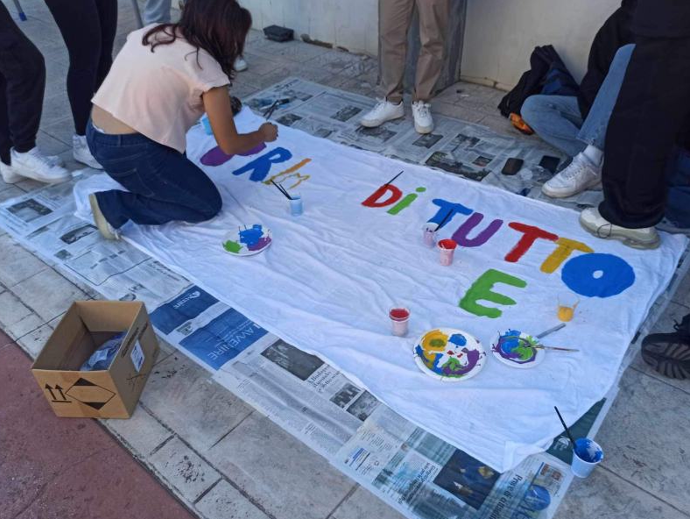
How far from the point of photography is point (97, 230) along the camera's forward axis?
2503 mm

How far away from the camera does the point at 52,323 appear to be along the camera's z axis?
2033 mm

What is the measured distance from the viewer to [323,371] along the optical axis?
5.91 ft

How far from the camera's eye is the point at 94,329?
184 cm

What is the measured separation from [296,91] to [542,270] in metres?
2.27

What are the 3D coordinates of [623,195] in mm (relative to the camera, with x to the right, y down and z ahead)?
(1111, -253, 2106)

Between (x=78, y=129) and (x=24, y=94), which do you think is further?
(x=78, y=129)

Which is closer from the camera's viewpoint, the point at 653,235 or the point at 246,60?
the point at 653,235

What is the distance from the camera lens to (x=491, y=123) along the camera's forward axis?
3223 millimetres

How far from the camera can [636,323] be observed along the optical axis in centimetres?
188

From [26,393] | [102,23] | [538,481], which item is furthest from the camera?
[102,23]

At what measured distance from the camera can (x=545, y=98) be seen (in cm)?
288

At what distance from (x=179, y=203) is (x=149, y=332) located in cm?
76

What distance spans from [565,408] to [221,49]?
68.6 inches

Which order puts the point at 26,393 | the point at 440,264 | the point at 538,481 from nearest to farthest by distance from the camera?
the point at 538,481 < the point at 26,393 < the point at 440,264

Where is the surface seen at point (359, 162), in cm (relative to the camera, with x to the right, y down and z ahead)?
(8, -52, 288)

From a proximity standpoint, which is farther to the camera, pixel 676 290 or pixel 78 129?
pixel 78 129

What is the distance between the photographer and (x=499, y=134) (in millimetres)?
3092

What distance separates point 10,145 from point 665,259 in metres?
3.15

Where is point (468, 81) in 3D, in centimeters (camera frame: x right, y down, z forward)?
(86, -124, 371)

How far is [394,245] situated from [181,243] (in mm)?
943

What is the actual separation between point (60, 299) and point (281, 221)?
3.16 ft

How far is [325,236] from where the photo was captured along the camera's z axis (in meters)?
2.38
